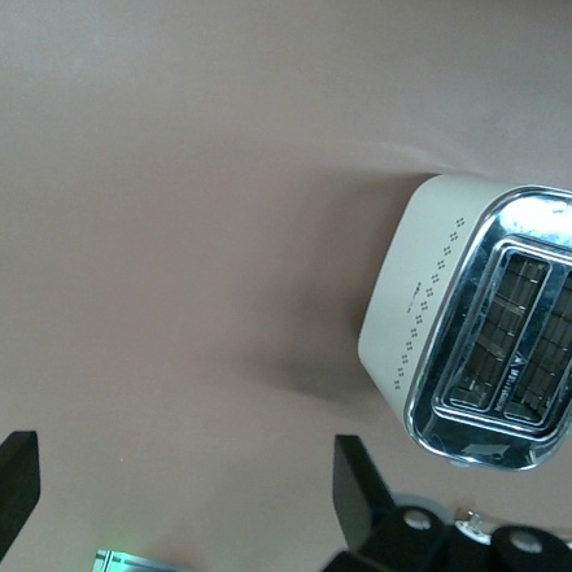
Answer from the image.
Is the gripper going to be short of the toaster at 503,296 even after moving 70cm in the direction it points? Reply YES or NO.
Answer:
NO
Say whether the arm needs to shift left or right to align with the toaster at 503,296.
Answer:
I'd say right.
